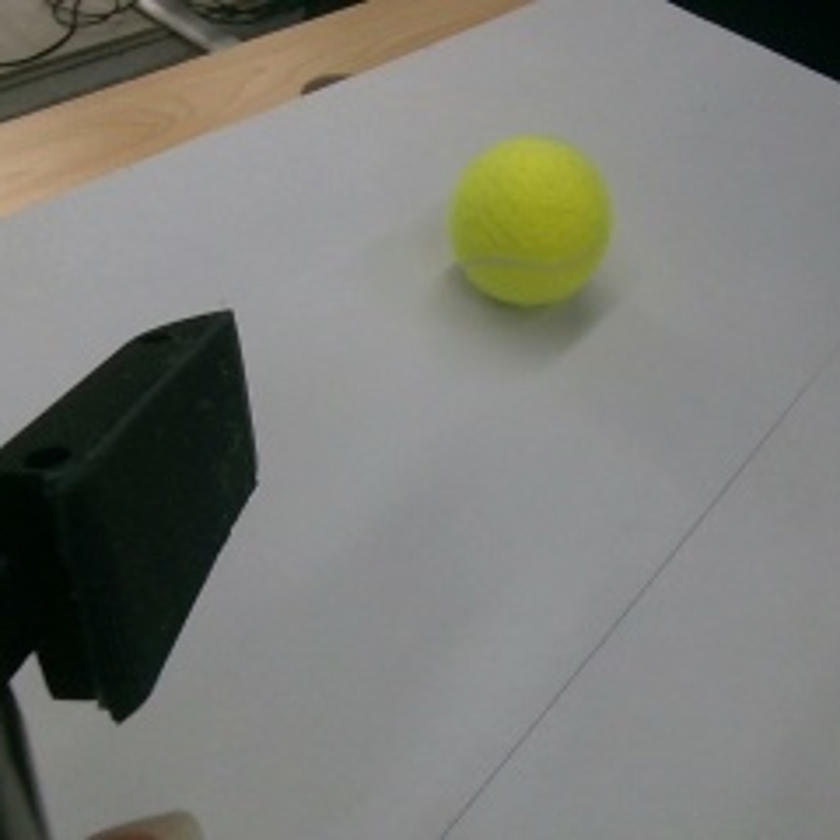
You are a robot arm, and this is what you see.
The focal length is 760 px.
> Tell me if the tennis ball would slide into a 50mm opening without touching the sides.
No
> depth of the tennis ball
Around 280mm
